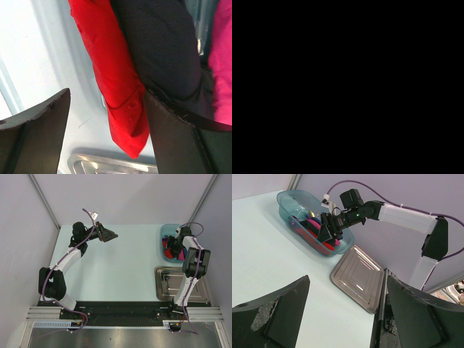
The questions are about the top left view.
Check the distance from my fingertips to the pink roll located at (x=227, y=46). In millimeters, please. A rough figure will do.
95 mm
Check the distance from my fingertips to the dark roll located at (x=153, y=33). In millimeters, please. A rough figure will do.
66 mm
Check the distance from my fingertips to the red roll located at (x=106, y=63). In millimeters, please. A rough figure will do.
33 mm
